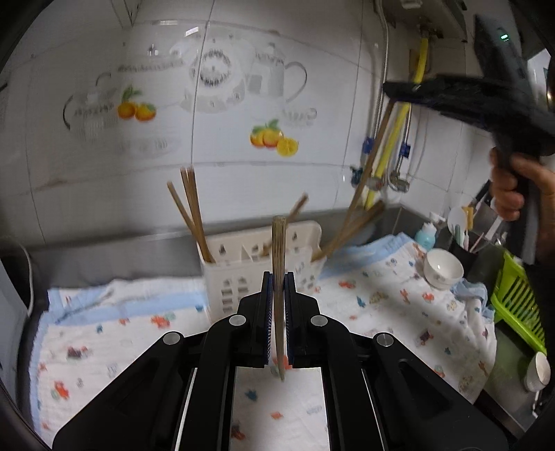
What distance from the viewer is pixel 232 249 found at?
307 millimetres

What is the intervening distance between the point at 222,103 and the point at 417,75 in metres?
0.450

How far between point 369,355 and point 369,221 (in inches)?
9.74

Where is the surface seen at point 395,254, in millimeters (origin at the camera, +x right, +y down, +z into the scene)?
(333, 84, 546)

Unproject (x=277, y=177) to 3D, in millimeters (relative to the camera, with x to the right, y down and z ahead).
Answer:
(-4, -92, 405)

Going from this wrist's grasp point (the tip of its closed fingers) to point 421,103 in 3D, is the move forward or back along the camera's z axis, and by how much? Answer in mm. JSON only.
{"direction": "forward", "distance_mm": 20}

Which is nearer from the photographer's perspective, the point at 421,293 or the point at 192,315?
the point at 192,315

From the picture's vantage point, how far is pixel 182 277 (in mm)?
363

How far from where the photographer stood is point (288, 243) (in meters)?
0.355

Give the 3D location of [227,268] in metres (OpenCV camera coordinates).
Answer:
(-0.062, 0.052, 0.245)

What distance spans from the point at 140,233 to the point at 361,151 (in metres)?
0.511

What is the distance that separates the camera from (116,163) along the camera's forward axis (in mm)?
251

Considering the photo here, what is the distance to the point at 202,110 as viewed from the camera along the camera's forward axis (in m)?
0.284

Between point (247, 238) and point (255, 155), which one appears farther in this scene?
point (255, 155)

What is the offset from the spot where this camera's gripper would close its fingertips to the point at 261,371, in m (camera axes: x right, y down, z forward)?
(-0.026, 0.171, 0.119)

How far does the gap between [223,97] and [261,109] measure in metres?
0.070

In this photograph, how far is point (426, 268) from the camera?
0.457 meters

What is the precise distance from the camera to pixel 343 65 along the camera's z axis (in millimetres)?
345

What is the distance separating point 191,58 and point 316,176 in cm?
33.9

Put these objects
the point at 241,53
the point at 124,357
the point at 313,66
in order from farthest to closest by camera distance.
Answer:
the point at 313,66
the point at 241,53
the point at 124,357

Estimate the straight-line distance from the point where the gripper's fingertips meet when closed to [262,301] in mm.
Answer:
38

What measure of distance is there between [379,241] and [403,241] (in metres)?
0.082

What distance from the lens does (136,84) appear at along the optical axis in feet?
0.692

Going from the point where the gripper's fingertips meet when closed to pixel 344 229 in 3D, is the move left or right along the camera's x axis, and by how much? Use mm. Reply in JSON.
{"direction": "right", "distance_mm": 97}

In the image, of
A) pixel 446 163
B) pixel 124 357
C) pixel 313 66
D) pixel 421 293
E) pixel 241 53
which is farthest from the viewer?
pixel 446 163

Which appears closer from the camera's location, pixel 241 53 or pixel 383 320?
pixel 241 53

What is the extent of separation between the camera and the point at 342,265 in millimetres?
501
